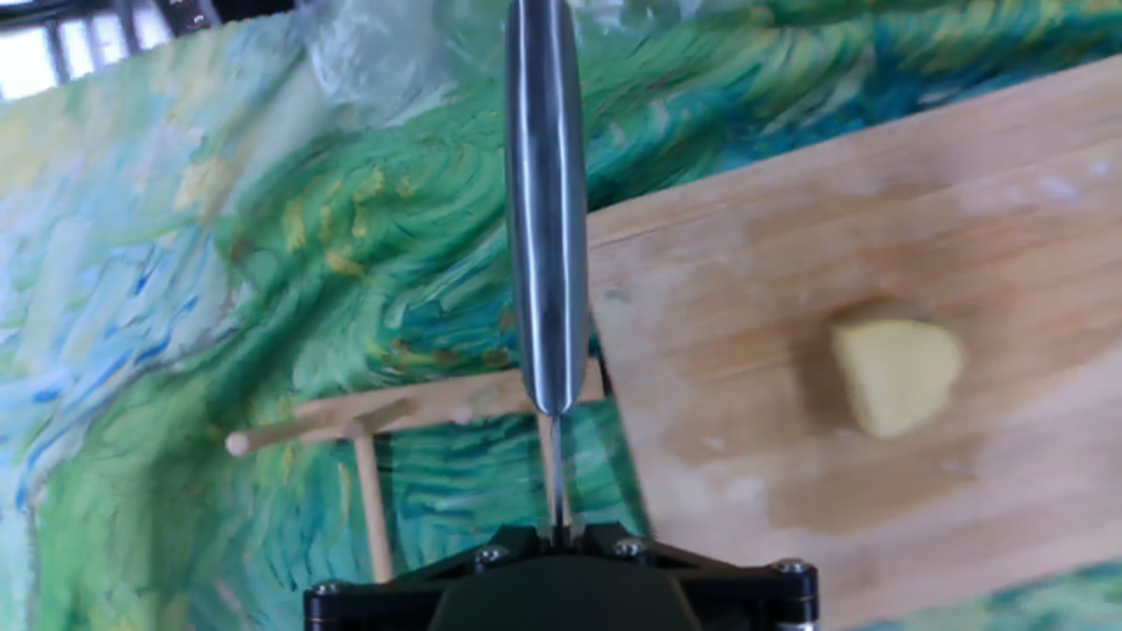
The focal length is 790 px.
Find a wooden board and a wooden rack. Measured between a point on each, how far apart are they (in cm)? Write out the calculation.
Wooden board: pixel (984, 211), depth ≈ 38.6 cm
Wooden rack: pixel (369, 421), depth ≈ 39.8 cm
Offset across the image ≈ 32.0 cm
Depth offset = 39.8 − 38.6 = 1.2 cm
Distance = √(offset across the image² + depth offset²) = √(32.0² + 1.2²) = 32.0 cm
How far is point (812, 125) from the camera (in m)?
0.401
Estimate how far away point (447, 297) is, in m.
0.409
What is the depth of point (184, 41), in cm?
41.3
